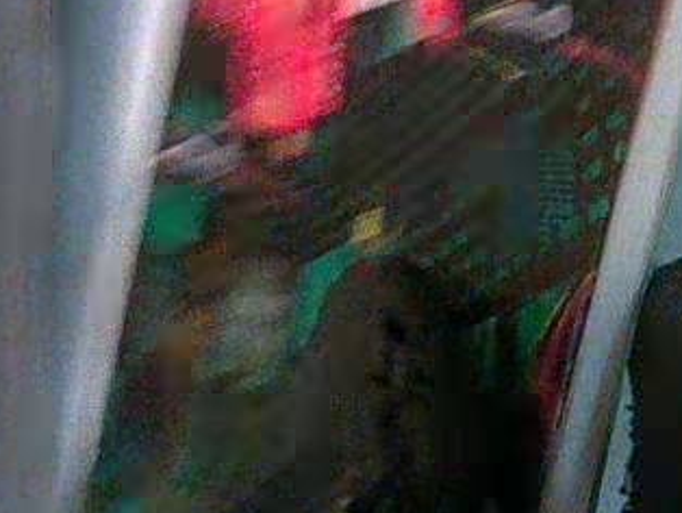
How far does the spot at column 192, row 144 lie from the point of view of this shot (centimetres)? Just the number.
16.9
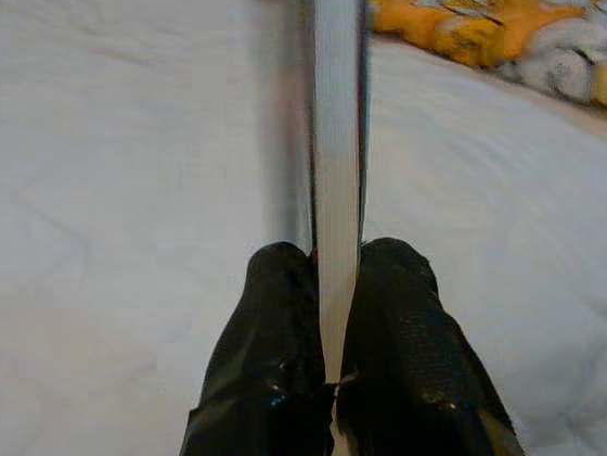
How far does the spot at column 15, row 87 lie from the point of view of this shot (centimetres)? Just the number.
51.5
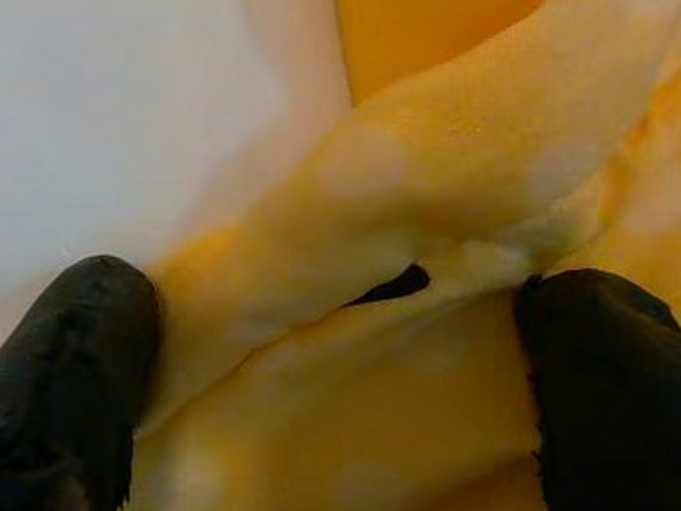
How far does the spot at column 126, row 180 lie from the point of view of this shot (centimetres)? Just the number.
10.1
